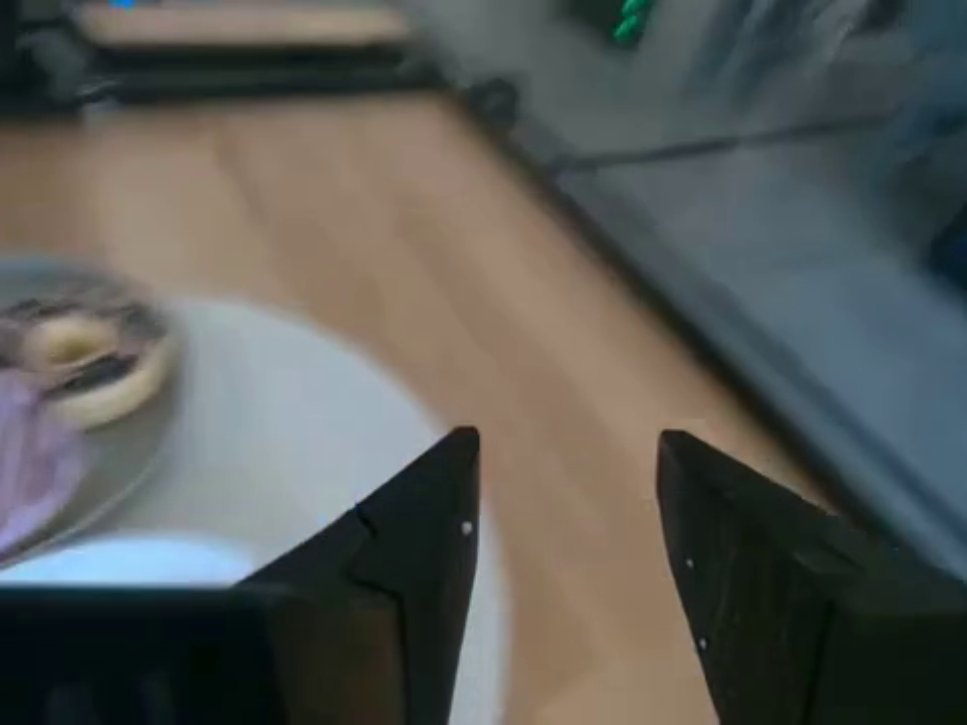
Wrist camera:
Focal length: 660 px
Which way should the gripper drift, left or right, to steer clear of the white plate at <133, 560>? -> right
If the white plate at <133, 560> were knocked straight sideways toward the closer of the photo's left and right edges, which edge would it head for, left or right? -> left
